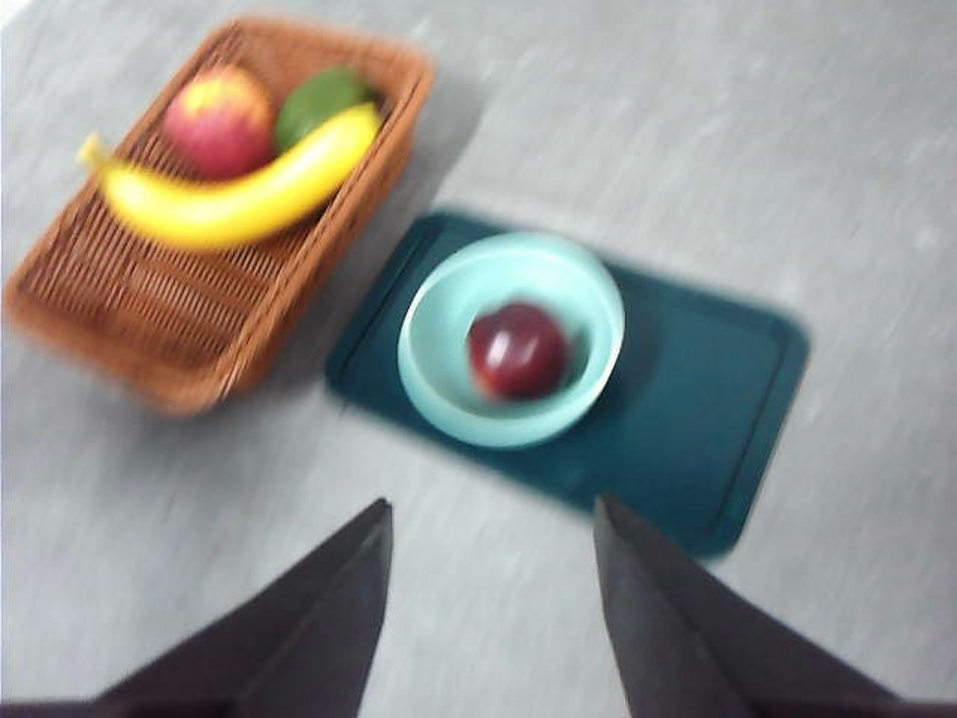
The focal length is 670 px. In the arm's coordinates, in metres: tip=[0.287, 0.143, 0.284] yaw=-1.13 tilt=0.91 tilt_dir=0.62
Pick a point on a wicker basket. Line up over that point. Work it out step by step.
Wicker basket: at (133, 307)
Where the gripper would land: (602, 662)
Gap right in the picture ≈ -0.305 m
Gap up in the picture ≈ 0.229 m
Picture right, in the arm's axes = (cos(yaw), sin(yaw)) = (cos(-1.13), sin(-1.13)) = (0.427, -0.904)
Picture up, in the arm's axes = (-sin(yaw), cos(yaw)) = (0.904, 0.427)
Move = gap right * picture right + gap up * picture up = -0.305 * (0.427, -0.904) + 0.229 * (0.904, 0.427) = (0.077, 0.374) m
New position = tip + move = (0.287, 0.143) + (0.077, 0.374) = (0.364, 0.517) m
Distance to move = sqrt(0.077^2 + 0.374^2) = 0.382 m
Already lined up (within 0.02 m)? 0.382 >= 0.02, so no
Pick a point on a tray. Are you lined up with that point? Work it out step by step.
Tray: at (703, 433)
Where the gripper would land: (602, 662)
Gap right in the picture ≈ 0.066 m
Gap up in the picture ≈ 0.116 m
Picture right, in the arm's axes = (cos(yaw), sin(yaw)) = (cos(-1.13), sin(-1.13)) = (0.427, -0.904)
Picture up, in the arm's axes = (-sin(yaw), cos(yaw)) = (0.904, 0.427)
Move = gap right * picture right + gap up * picture up = 0.066 * (0.427, -0.904) + 0.116 * (0.904, 0.427) = (0.133, -0.010) m
New position = tip + move = (0.287, 0.143) + (0.133, -0.010) = (0.420, 0.133) m
Distance to move = sqrt(0.133^2 + (-0.010)^2) = 0.133 m
Lined up (within 0.02 m)? 0.133 >= 0.02, so no
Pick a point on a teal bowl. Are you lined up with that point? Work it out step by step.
Teal bowl: at (435, 347)
Where the gripper would land: (602, 662)
Gap right in the picture ≈ -0.079 m
Gap up in the picture ≈ 0.162 m
Picture right, in the arm's axes = (cos(yaw), sin(yaw)) = (cos(-1.13), sin(-1.13)) = (0.427, -0.904)
Picture up, in the arm's axes = (-sin(yaw), cos(yaw)) = (0.904, 0.427)
Move = gap right * picture right + gap up * picture up = -0.079 * (0.427, -0.904) + 0.162 * (0.904, 0.427) = (0.113, 0.141) m
New position = tip + move = (0.287, 0.143) + (0.113, 0.141) = (0.400, 0.284) m
Distance to move = sqrt(0.113^2 + 0.141^2) = 0.181 m
Lined up (within 0.02 m)? 0.181 >= 0.02, so no
